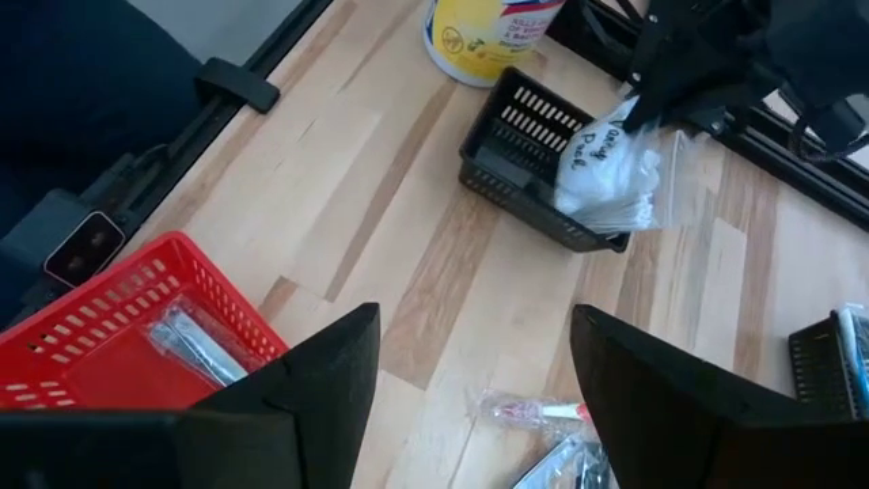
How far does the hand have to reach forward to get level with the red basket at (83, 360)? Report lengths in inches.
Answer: 5.0 in.
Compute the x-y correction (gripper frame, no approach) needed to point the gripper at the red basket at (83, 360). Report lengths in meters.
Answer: Move 0.223 m to the left and 0.102 m down.
